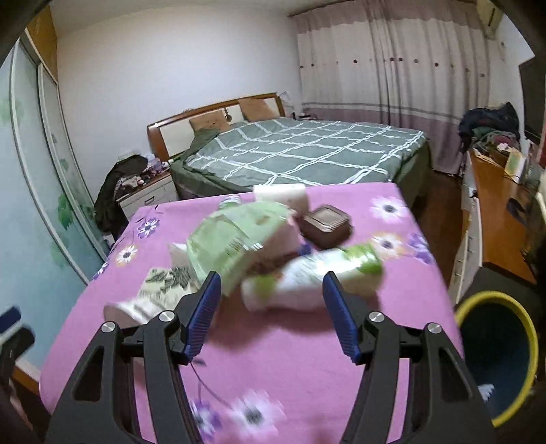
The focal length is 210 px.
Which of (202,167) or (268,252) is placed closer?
(268,252)

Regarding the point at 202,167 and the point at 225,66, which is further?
the point at 225,66

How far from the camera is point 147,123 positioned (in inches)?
70.23

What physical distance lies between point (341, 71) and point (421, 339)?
10.968 ft

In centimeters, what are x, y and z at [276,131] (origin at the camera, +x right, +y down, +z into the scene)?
(6.6, -100.3, 214.2)

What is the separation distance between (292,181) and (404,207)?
0.62 m

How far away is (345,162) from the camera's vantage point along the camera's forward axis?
1025 millimetres

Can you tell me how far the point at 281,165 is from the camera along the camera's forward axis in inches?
44.64

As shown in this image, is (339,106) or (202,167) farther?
(339,106)

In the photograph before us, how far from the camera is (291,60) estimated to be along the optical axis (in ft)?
8.59

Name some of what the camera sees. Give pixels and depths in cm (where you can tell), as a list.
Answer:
- yellow-rimmed trash bin (494, 356)
- crumpled green plastic bag (235, 239): 21.7 cm
- brown lidded box (324, 226): 29.4 cm
- green label (314, 276): 19.6 cm

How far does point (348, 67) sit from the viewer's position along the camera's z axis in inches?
87.61

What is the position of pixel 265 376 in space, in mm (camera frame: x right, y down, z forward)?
(-5, 145, 160)

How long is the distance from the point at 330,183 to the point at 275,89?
8.577 feet

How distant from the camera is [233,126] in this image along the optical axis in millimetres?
2186

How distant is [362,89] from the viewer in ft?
7.50

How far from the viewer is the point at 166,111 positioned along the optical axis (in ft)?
6.12

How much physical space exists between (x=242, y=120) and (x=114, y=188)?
1.72 metres
